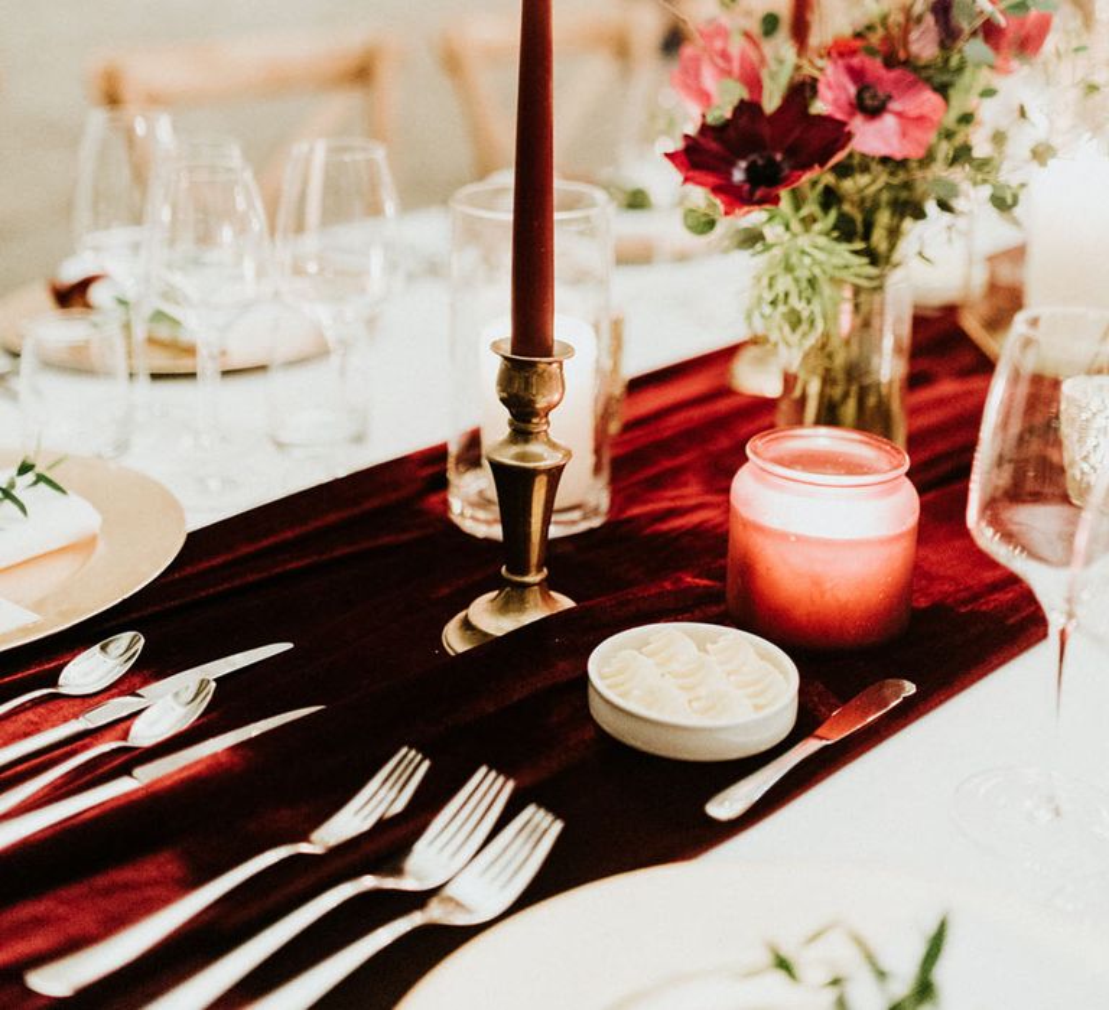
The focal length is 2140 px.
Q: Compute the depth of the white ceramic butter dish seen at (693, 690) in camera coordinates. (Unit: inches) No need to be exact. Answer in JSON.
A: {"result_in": 35}
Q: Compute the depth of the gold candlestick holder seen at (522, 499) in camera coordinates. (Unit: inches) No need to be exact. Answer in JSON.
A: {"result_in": 38}
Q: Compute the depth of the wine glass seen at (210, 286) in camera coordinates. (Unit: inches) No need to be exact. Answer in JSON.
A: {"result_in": 45}
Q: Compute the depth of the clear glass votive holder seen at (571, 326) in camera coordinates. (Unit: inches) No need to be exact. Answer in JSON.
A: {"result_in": 44}
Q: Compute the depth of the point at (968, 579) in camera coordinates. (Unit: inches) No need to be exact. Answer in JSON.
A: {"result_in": 42}
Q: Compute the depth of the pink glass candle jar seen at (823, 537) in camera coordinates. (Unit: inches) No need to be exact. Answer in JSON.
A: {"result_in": 38}
